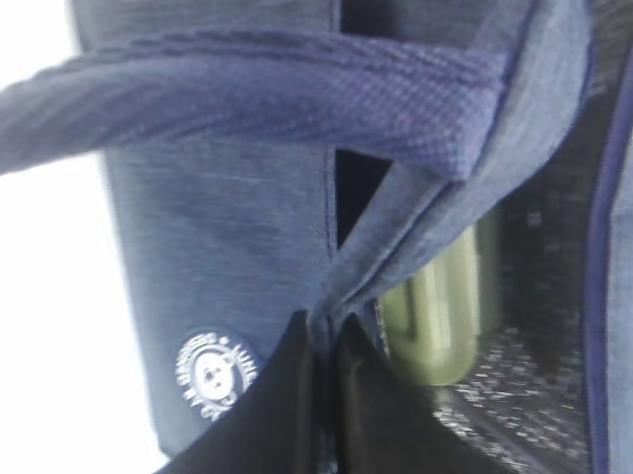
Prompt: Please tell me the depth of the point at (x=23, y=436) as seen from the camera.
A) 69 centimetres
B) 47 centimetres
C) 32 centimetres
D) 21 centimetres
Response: D) 21 centimetres

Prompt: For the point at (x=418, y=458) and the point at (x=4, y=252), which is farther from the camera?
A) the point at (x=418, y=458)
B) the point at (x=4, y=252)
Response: B) the point at (x=4, y=252)

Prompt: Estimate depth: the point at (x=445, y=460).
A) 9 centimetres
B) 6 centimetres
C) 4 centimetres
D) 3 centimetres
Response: B) 6 centimetres

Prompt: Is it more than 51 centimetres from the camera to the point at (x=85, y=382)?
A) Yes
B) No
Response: B) No

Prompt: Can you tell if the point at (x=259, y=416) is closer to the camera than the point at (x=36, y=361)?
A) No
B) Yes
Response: B) Yes

